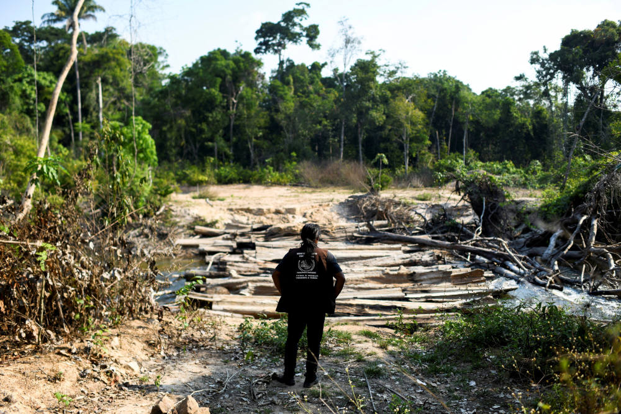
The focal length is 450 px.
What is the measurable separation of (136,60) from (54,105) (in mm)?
9787

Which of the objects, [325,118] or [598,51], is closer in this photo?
[598,51]

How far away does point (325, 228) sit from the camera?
14.6 m

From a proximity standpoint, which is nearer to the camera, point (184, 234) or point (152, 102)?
point (184, 234)

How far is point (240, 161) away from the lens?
110ft

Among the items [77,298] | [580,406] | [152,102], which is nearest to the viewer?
[580,406]

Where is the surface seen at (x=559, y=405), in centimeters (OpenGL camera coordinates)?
(175, -140, -315)

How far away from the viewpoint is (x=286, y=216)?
58.8ft

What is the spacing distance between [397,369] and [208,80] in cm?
2991

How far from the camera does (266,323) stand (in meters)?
6.24

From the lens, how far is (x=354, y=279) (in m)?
9.13

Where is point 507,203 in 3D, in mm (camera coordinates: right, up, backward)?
(5843, 92, -13289)

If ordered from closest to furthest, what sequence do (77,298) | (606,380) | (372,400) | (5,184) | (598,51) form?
(606,380) < (372,400) < (77,298) < (598,51) < (5,184)

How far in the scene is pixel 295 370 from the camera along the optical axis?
497cm

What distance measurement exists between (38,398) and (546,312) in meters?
5.50

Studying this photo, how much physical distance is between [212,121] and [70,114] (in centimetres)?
938

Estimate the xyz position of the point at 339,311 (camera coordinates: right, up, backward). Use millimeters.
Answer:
(490, -1732, -7422)

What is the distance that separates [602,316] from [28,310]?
6806 mm

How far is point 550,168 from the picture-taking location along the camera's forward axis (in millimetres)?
18875

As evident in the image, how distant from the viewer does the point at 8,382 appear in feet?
12.4

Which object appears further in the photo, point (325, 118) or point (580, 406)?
point (325, 118)

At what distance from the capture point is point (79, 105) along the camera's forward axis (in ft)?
96.6

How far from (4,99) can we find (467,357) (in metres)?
29.1
